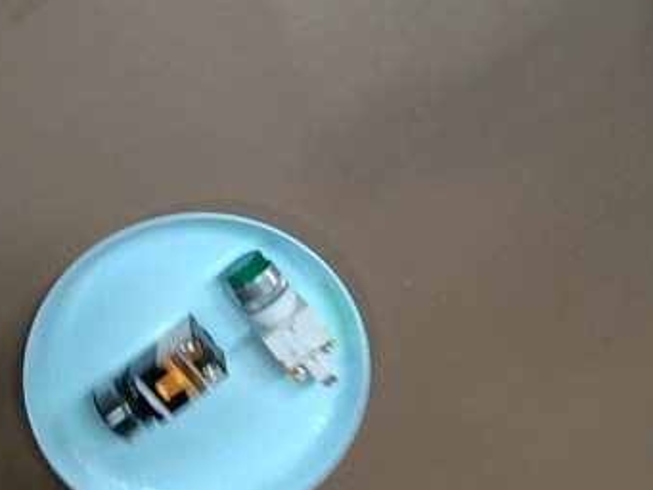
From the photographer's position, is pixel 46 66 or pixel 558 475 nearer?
pixel 46 66

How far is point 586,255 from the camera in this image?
0.449 m

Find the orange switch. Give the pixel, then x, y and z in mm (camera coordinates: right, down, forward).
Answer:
[154,385], at (-88, 72, 368)

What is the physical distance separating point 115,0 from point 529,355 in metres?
0.304

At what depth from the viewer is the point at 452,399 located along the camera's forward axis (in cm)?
45.0

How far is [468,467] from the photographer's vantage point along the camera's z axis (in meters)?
0.463

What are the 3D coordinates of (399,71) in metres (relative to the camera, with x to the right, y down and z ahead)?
(0.036, -0.089, 0.398)

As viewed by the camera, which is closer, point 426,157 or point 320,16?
point 320,16

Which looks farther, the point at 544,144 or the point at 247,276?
the point at 544,144

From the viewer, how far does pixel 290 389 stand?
0.420 m

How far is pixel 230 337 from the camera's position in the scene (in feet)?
1.332

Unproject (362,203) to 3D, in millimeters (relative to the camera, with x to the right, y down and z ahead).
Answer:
(19, -22, 409)

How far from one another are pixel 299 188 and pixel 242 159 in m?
0.034

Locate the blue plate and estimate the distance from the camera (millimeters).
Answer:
(207,481), 420 millimeters

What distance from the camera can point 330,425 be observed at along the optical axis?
42.5cm

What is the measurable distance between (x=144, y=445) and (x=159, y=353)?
65 millimetres

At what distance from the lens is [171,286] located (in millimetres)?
391

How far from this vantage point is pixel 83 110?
1.191 ft

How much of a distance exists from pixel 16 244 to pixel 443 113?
234mm
